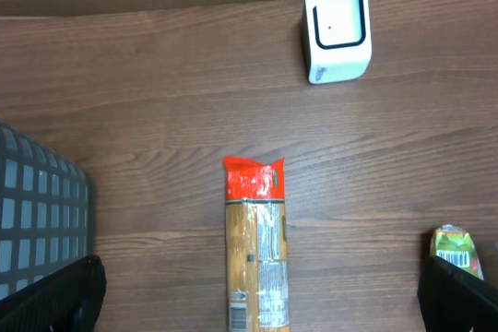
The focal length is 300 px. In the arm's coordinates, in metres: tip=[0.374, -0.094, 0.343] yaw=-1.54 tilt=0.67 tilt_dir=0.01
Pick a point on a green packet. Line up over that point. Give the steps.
Green packet: pixel (453, 245)
Spot straight below the gripper: (254, 242)
Error right in the image ≈ 0.269 m
Error up in the image ≈ -0.003 m
Image right, in the arm's axes = (cos(yaw), sin(yaw)) = (cos(-1.54), sin(-1.54)) = (0.031, -1.000)
Image up, in the arm's axes = (-sin(yaw), cos(yaw)) = (1.000, 0.031)
Move = error right · image right + error up · image up = 0.269 · (0.031, -1.000) + (-0.003) · (1.000, 0.031) = (0.005, -0.269) m
Goal = tip + move = (0.374, -0.094) + (0.005, -0.269) = (0.379, -0.363) m
Length of the move = √(0.005² + (-0.269)²) = 0.269 m
Lined up before moving (within 0.02 m)? 0.269 ≥ 0.02, so no
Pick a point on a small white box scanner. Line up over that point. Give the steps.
Small white box scanner: pixel (336, 18)
Spot straight below the gripper: (254, 242)
Error right in the image ≈ 0.115 m
Error up in the image ≈ 0.312 m
Image right, in the arm's axes = (cos(yaw), sin(yaw)) = (cos(-1.54), sin(-1.54)) = (0.031, -1.000)
Image up, in the arm's axes = (-sin(yaw), cos(yaw)) = (1.000, 0.031)
Move = error right · image right + error up · image up = 0.115 · (0.031, -1.000) + 0.312 · (1.000, 0.031) = (0.316, -0.105) m
Goal = tip + move = (0.374, -0.094) + (0.316, -0.105) = (0.690, -0.199) m
Length of the move = √(0.316² + (-0.105)²) = 0.333 m
Lined up before moving (within 0.02 m)? 0.333 ≥ 0.02, so no
